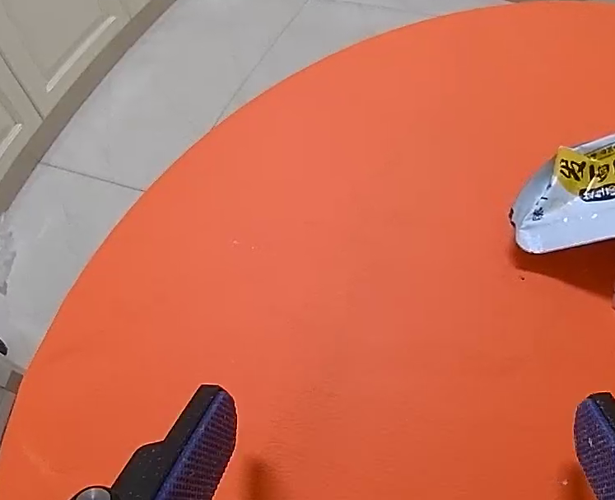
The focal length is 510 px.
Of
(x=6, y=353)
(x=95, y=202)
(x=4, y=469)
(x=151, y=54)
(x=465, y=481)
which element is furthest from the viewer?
(x=151, y=54)

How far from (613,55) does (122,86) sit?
1359 millimetres

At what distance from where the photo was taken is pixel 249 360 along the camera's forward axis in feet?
0.546

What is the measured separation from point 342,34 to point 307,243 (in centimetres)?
124.6

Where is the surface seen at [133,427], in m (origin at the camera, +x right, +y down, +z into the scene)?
(-0.060, 0.058, 0.160)

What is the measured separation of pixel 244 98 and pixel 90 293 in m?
1.101

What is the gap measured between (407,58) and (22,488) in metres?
0.246

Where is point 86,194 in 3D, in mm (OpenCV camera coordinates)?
(-540, -132, 1165)

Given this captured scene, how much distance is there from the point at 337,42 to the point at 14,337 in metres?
1.064

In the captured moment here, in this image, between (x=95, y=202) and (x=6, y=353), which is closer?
(x=6, y=353)

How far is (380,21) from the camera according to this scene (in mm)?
1301

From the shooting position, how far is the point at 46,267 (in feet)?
3.564

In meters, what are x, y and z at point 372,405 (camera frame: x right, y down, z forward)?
(0.019, 0.047, 0.151)

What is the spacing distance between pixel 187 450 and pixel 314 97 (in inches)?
6.86

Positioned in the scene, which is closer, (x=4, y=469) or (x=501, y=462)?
(x=501, y=462)

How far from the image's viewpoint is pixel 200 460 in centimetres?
9.8

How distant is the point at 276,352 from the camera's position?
167mm

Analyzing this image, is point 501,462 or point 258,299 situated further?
point 258,299

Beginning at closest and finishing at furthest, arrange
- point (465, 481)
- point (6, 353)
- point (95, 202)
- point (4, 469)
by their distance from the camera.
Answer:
point (465, 481) → point (4, 469) → point (6, 353) → point (95, 202)

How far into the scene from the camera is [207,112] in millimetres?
1219

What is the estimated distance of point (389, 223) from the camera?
0.184 metres

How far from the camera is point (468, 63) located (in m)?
0.224

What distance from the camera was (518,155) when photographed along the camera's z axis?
19.0 centimetres
